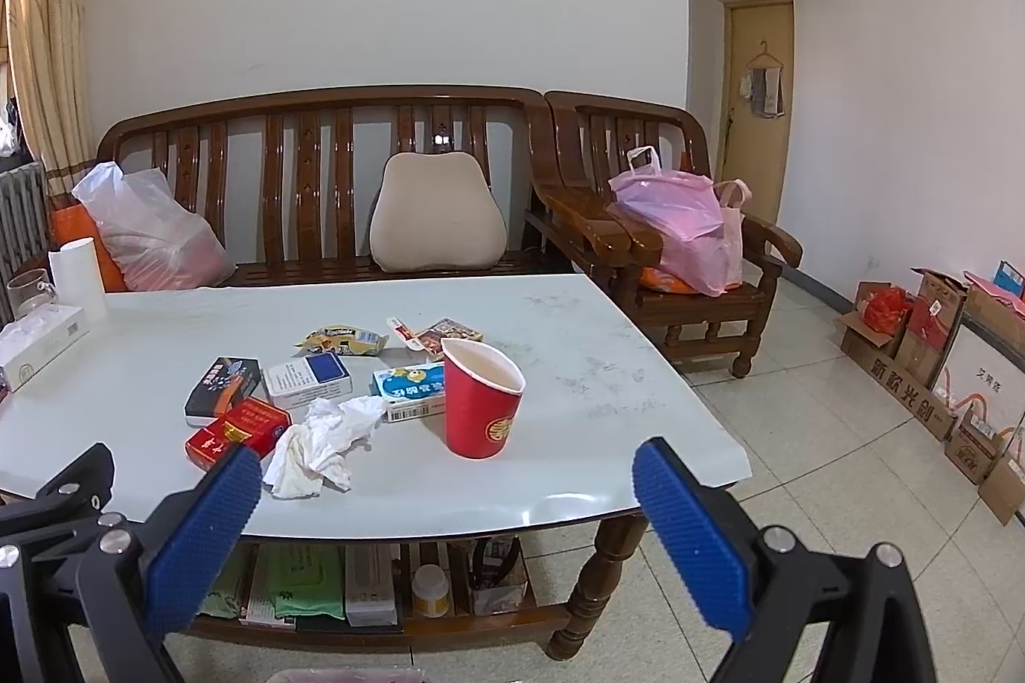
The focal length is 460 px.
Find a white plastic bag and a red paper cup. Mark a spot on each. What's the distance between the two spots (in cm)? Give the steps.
White plastic bag: pixel (161, 247), depth ≈ 102.5 cm
Red paper cup: pixel (484, 385), depth ≈ 33.3 cm
Difference across the image ≈ 81.9 cm
Depth difference = 102.5 - 33.3 = 69.2 cm
Straight-line distance = sqrt(difference across the image^2 + depth difference^2) = sqrt(81.9^2 + 69.2^2) = 107.2 cm
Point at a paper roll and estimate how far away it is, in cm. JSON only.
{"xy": [74, 267], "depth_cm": 53.4}
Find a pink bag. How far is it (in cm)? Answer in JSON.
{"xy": [678, 203], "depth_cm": 111.1}
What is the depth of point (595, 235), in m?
1.035
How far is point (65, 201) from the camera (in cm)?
108.7
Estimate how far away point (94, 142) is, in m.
1.296
